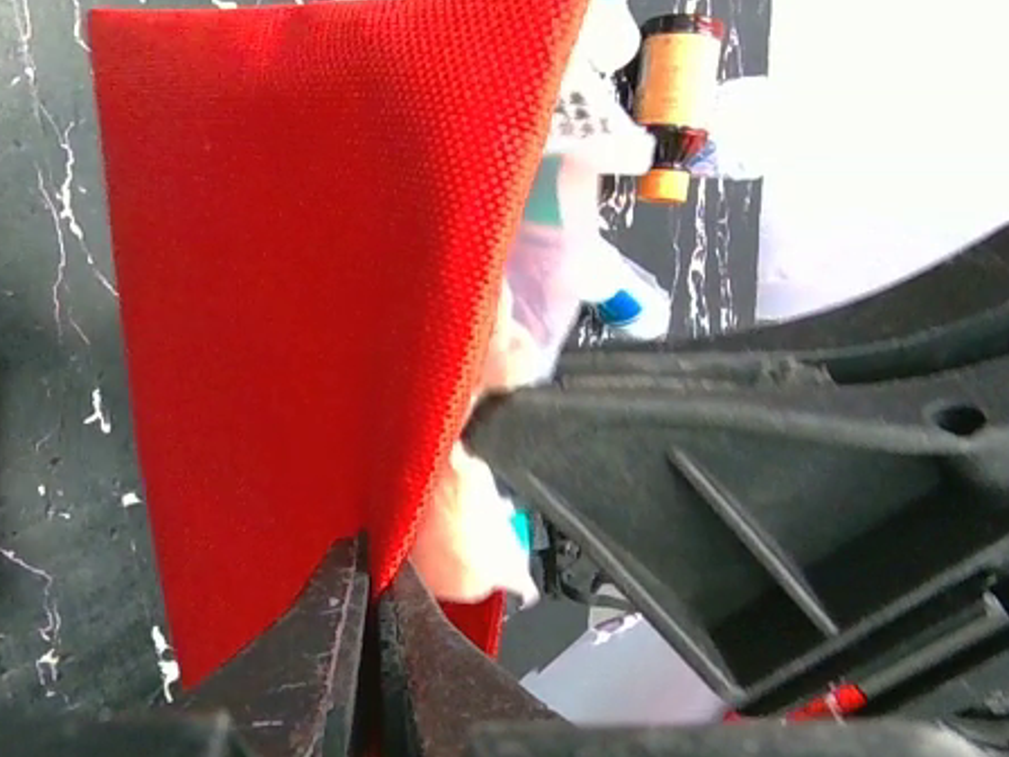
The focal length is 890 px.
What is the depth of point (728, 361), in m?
0.16
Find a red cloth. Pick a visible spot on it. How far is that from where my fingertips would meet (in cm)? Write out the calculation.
Where the fingertips would meet: at (371, 560), depth ≈ 14.9 cm
Red cloth: at (320, 161), depth ≈ 13.0 cm
Forward = object depth - fingertip depth = 13.0 - 14.9 = -1.9 cm
Right of the fingertips ≈ -0.7 cm
Down from the fingertips ≈ -6.1 cm
Straight-line distance = √(forward² + right² + down²) = √((-1.9)² + (-0.7)² + (-6.1)²) = 6.4 cm
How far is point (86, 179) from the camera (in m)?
0.28
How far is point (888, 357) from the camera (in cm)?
16.2
